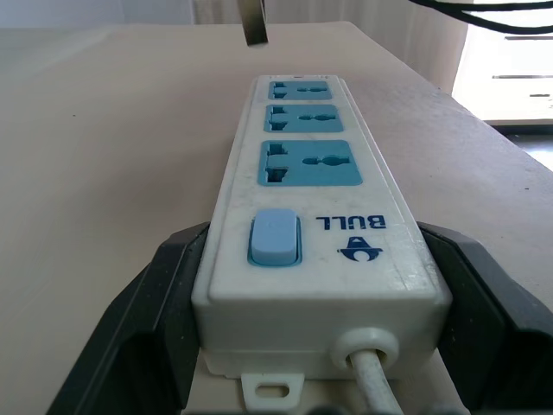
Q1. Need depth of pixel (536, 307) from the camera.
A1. 6.1 centimeters.

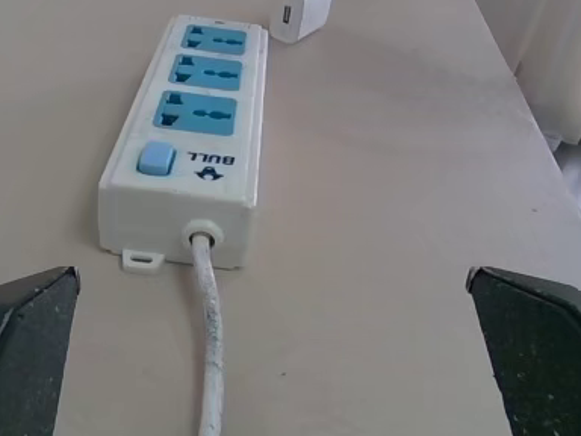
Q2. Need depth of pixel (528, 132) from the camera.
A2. 34.5 centimeters.

